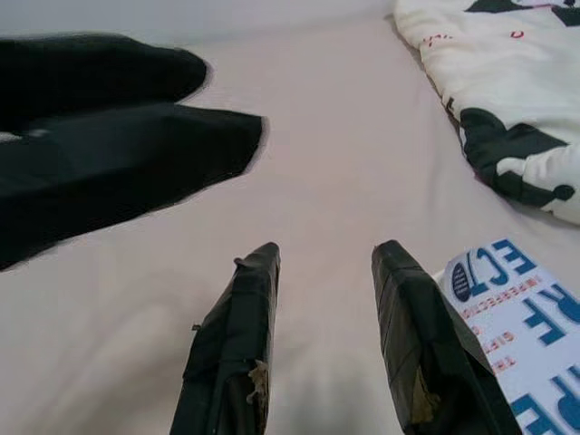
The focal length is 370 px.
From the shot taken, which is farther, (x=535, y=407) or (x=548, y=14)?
(x=548, y=14)

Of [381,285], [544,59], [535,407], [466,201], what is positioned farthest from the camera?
[544,59]

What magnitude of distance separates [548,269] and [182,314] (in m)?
0.353

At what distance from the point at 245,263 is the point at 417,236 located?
0.325m

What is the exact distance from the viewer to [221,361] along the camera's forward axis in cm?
6.3

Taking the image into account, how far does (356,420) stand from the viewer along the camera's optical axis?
0.949ft

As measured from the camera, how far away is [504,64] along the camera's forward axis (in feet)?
1.579

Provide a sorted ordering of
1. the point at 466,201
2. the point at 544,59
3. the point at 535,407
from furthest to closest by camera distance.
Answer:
the point at 544,59, the point at 466,201, the point at 535,407

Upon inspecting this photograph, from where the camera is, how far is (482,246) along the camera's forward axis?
1.134 feet

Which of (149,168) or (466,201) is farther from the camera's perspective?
(466,201)

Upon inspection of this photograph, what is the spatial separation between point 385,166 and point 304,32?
1.611 ft

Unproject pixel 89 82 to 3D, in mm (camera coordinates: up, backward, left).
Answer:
(41, -114, 63)

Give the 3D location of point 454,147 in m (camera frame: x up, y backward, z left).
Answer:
(0.084, -0.462, -0.206)

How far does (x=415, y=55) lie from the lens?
0.635 meters

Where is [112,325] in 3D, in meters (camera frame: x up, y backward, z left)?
(-0.115, -0.377, 0.184)

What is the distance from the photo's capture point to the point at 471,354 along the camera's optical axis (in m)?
0.065

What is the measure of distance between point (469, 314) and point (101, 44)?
0.307m

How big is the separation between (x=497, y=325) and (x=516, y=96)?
28.7 centimetres

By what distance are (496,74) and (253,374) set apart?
0.534 meters

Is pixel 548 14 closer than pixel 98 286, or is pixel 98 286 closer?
pixel 98 286

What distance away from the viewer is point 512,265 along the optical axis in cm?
33.6

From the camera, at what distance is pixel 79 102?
11.6cm

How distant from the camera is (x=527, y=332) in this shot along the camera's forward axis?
11.48 inches
